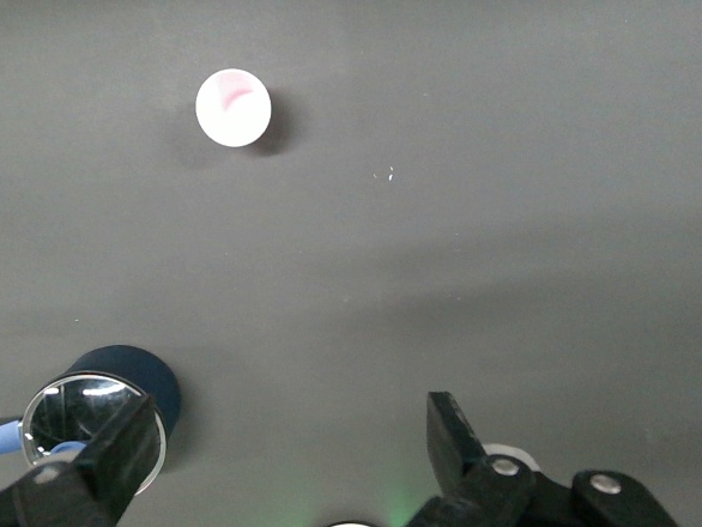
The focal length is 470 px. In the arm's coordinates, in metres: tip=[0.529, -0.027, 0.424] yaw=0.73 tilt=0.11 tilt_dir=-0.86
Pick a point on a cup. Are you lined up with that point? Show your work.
Cup: at (233, 109)
Going straight down, the gripper lands at: (314, 231)
Offset right in the image ≈ -0.087 m
Offset up in the image ≈ 0.146 m
Image right, in the arm's axes = (cos(yaw), sin(yaw)) = (cos(0.73), sin(0.73)) = (0.745, 0.667)
Image up, in the arm's axes = (-sin(yaw), cos(yaw)) = (-0.667, 0.745)
Move = offset right × image right + offset up × image up = -0.087 × (0.745, 0.667) + 0.146 × (-0.667, 0.745) = (-0.162, 0.051) m
Target = tip + move = (0.529, -0.027) + (-0.162, 0.051) = (0.367, 0.024) m
Length of the move = √((-0.162)² + 0.051²) = 0.170 m
Lined up (within 0.02 m)? 0.170 ≥ 0.02, so no
